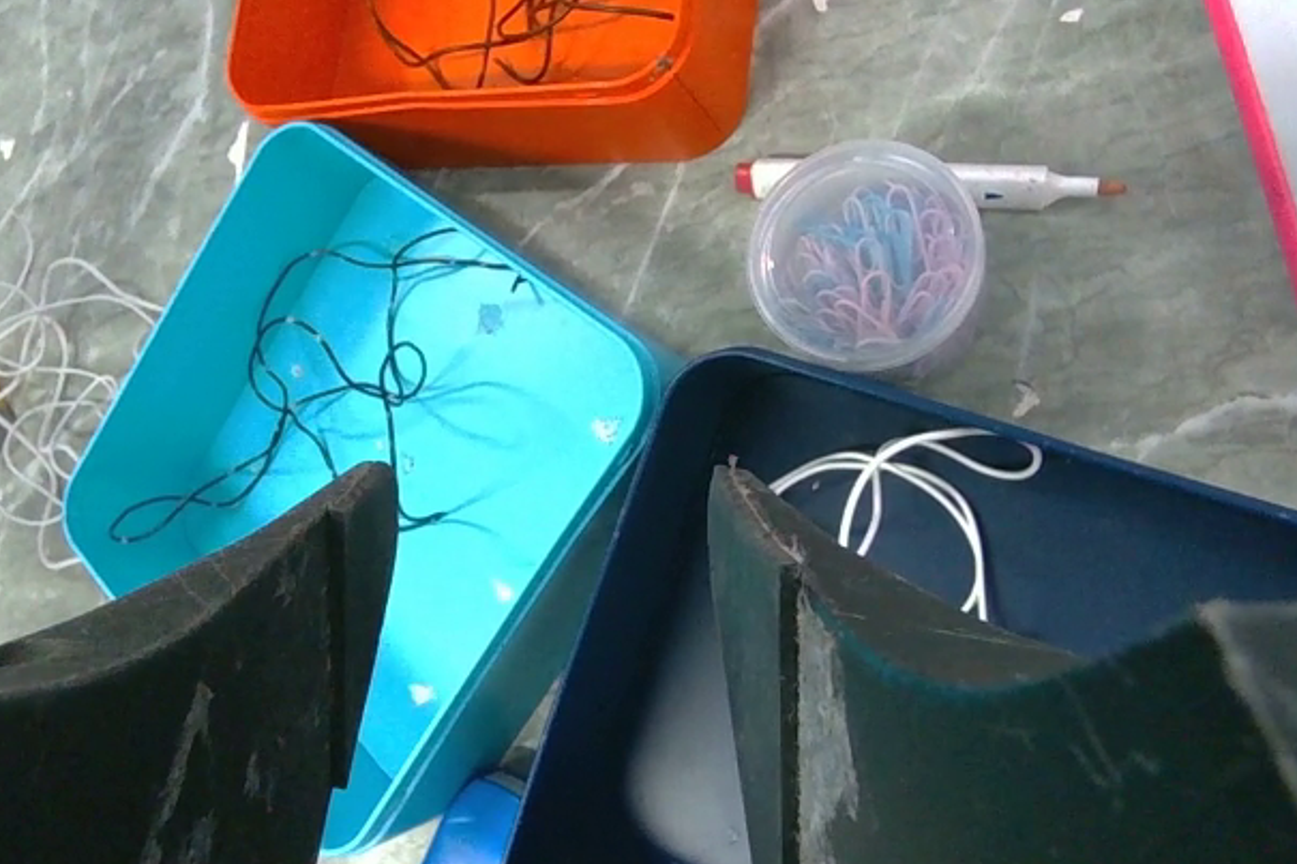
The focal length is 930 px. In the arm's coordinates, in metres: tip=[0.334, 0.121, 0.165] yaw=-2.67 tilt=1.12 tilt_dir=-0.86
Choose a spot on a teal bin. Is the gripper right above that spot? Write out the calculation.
Teal bin: pixel (515, 436)
Where the gripper would land: (791, 519)
Error right in the picture ≈ -0.098 m
Error up in the picture ≈ 0.031 m
Picture right, in the arm's axes = (cos(yaw), sin(yaw)) = (cos(-2.67), sin(-2.67)) = (-0.891, -0.454)
Picture up, in the arm's axes = (-sin(yaw), cos(yaw)) = (0.454, -0.891)
Move = error right · picture right + error up · picture up = -0.098 · (-0.891, -0.454) + 0.031 · (0.454, -0.891) = (0.101, 0.017) m
Target = tip + move = (0.334, 0.121) + (0.101, 0.017) = (0.435, 0.138) m
Distance to move = √(0.101² + 0.017²) = 0.102 m
Lined up (within 0.02 m)? 0.102 ≥ 0.02, so no
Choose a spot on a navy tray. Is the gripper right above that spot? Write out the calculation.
Navy tray: pixel (1122, 543)
Where the gripper would land: (791, 519)
Error right in the picture ≈ 0.088 m
Error up in the picture ≈ -0.008 m
Picture right, in the arm's axes = (cos(yaw), sin(yaw)) = (cos(-2.67), sin(-2.67)) = (-0.891, -0.454)
Picture up, in the arm's axes = (-sin(yaw), cos(yaw)) = (0.454, -0.891)
Move = error right · picture right + error up · picture up = 0.088 · (-0.891, -0.454) + (-0.008) · (0.454, -0.891) = (-0.082, -0.033) m
Target = tip + move = (0.334, 0.121) + (-0.082, -0.033) = (0.252, 0.088) m
Distance to move = √((-0.082)² + (-0.033)²) = 0.088 m
Lined up (within 0.02 m)? 0.088 ≥ 0.02, so no
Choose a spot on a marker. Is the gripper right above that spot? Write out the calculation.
Marker: pixel (1015, 189)
Where the gripper would land: (791, 519)
Error right in the picture ≈ 0.070 m
Error up in the picture ≈ 0.093 m
Picture right, in the arm's axes = (cos(yaw), sin(yaw)) = (cos(-2.67), sin(-2.67)) = (-0.891, -0.454)
Picture up, in the arm's axes = (-sin(yaw), cos(yaw)) = (0.454, -0.891)
Move = error right · picture right + error up · picture up = 0.070 · (-0.891, -0.454) + 0.093 · (0.454, -0.891) = (-0.020, -0.115) m
Target = tip + move = (0.334, 0.121) + (-0.020, -0.115) = (0.314, 0.006) m
Distance to move = √((-0.020)² + (-0.115)²) = 0.117 m
Lined up (within 0.02 m)? 0.117 ≥ 0.02, so no
